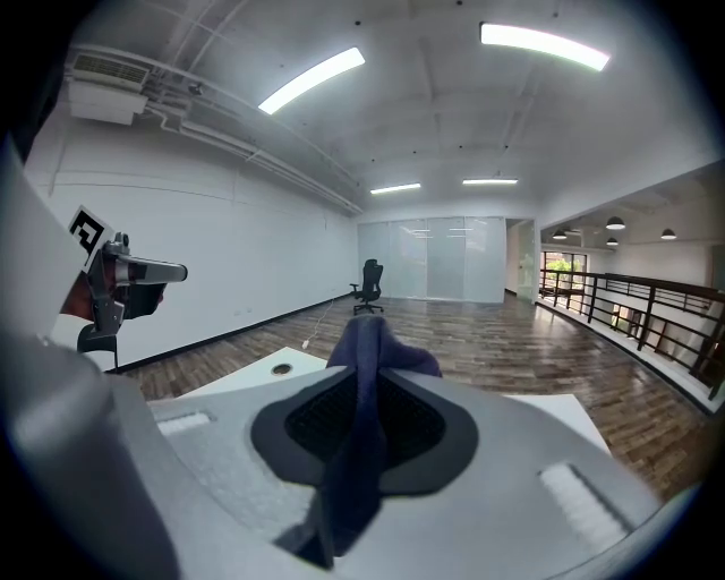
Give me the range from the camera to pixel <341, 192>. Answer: 3913mm
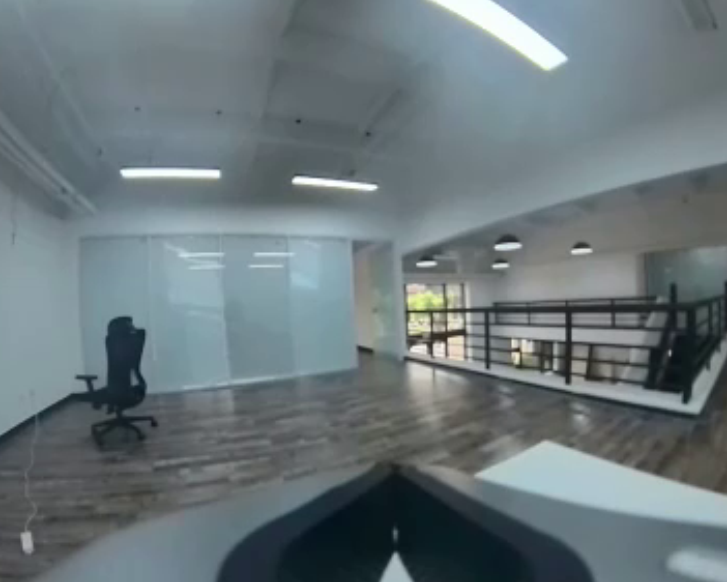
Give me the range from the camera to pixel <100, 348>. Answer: 3305mm
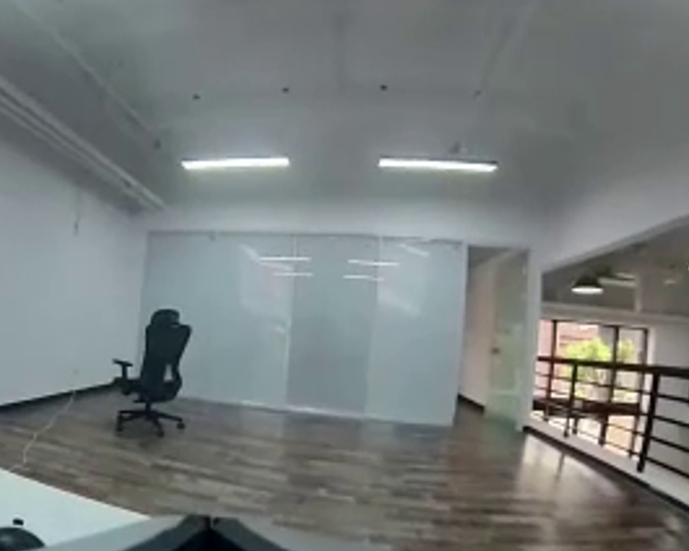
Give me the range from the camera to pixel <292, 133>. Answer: 4405mm
